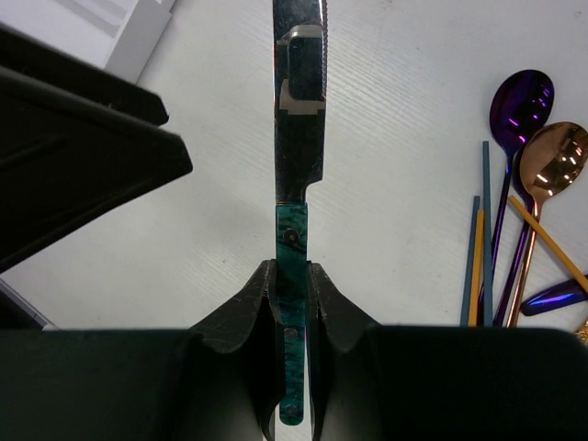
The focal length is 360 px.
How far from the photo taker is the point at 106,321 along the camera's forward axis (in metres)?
0.367

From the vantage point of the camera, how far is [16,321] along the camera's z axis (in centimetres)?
39.2

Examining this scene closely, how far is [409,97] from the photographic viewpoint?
0.932ft

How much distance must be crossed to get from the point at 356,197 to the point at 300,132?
0.602 feet

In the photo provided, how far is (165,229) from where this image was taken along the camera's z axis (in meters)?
0.345

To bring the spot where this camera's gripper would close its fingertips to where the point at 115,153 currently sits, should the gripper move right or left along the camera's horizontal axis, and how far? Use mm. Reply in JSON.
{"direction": "left", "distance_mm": 48}

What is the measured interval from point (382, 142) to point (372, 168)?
2.2cm

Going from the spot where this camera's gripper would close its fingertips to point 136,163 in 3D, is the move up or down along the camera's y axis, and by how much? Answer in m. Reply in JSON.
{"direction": "up", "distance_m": 0.037}

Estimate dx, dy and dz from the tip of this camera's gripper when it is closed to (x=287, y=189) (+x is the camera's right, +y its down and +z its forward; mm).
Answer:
(-1, -31, -20)

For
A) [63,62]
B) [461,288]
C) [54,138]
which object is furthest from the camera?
[461,288]

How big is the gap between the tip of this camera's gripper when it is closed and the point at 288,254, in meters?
0.016

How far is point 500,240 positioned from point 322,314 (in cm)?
23.8

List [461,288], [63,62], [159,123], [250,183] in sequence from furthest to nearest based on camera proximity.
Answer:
[250,183], [461,288], [159,123], [63,62]

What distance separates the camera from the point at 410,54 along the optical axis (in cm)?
28.3

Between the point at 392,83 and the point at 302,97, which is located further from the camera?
the point at 392,83

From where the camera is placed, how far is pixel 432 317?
28.6 centimetres

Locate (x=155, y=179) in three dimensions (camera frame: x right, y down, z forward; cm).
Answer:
(-4.0, -1.2, 10.7)

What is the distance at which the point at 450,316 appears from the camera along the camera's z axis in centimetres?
28.2

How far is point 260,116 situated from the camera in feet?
1.038

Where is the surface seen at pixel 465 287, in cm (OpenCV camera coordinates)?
(13.5, 5.2, 27.7)

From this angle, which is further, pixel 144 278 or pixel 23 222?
pixel 144 278

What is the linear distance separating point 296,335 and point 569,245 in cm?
23.4

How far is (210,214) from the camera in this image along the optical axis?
332 mm

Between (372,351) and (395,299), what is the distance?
275 mm

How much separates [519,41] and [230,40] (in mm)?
231

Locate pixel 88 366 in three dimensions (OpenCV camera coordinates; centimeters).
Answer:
(-1.8, 1.3, 3.2)

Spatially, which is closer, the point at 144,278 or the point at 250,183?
the point at 250,183
